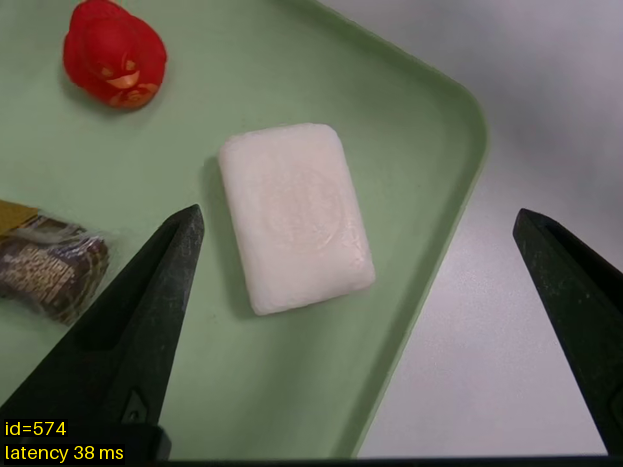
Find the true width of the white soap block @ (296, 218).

approx. 5.8 cm

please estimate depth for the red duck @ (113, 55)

approx. 17.7 cm

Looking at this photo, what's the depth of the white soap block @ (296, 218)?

approx. 18.9 cm

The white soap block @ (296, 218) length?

approx. 8.3 cm

